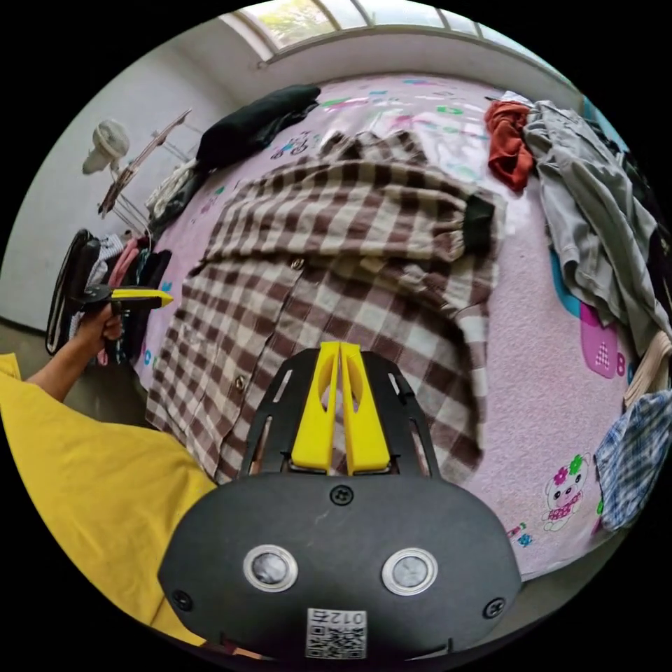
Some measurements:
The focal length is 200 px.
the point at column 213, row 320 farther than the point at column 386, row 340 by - 8 centimetres
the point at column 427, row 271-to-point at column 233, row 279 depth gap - 9 centimetres
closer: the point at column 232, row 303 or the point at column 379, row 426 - the point at column 379, row 426
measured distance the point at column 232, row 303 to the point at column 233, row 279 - 5 centimetres
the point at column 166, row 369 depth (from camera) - 31 centimetres
